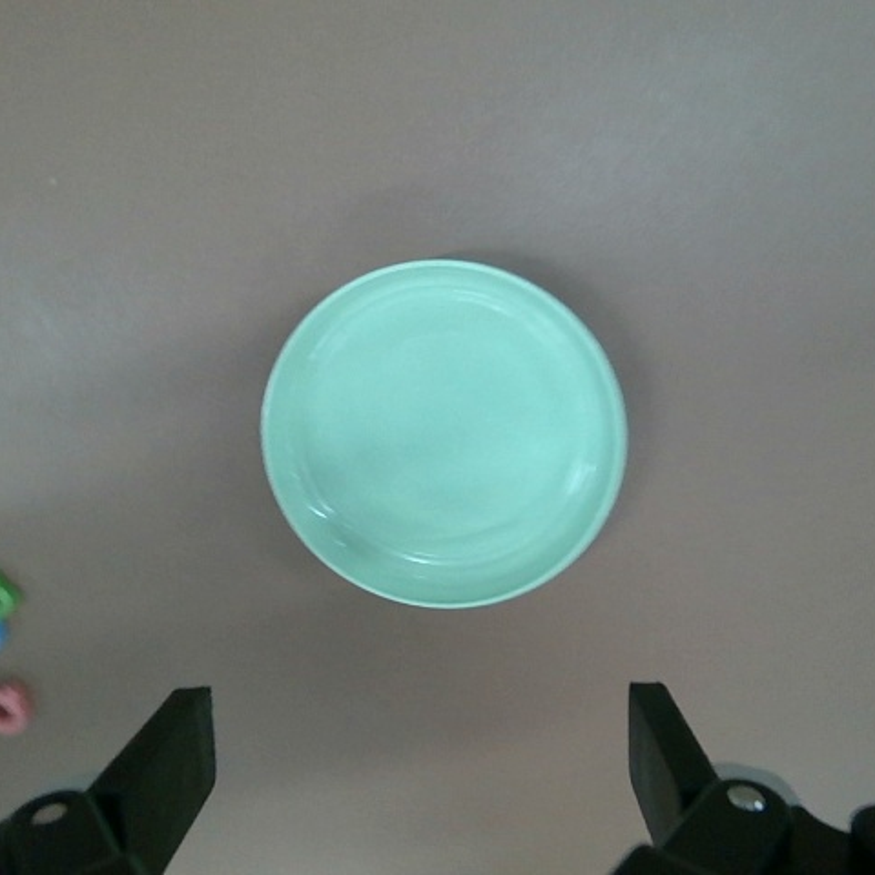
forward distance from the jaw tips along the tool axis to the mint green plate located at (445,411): 0.248 metres.
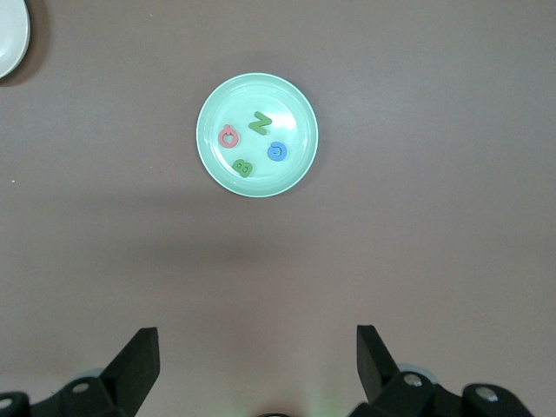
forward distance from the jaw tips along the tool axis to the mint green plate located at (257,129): 0.420 metres.
